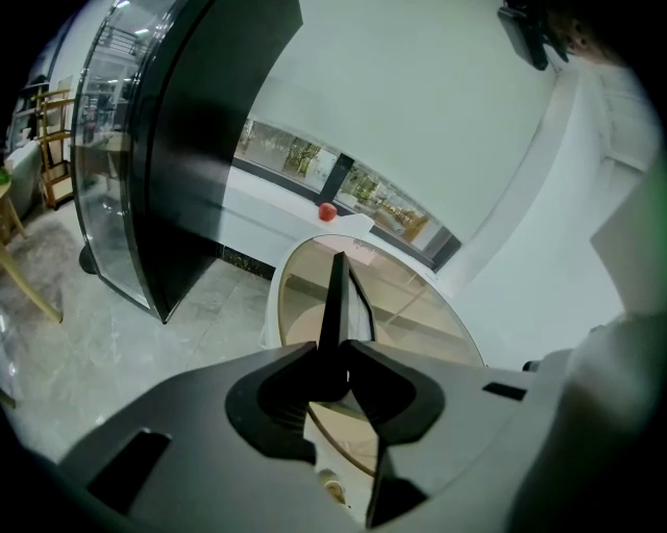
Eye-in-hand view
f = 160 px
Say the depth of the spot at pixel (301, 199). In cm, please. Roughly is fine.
The spot at pixel (301, 199) lies at roughly 74 centimetres from the camera.
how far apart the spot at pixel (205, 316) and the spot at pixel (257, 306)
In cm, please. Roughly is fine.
As the crow flies, the spot at pixel (205, 316) to the spot at pixel (257, 306) is 21 centimetres.
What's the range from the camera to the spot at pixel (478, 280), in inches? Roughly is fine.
The camera is separated from the spot at pixel (478, 280) by 29 inches.
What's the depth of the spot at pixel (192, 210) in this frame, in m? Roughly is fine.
The range from the camera to the spot at pixel (192, 210) is 0.35 metres.
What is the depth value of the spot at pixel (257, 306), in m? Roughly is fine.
The spot at pixel (257, 306) appears at a camera distance of 0.61 metres.
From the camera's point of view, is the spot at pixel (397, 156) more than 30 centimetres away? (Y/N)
Y
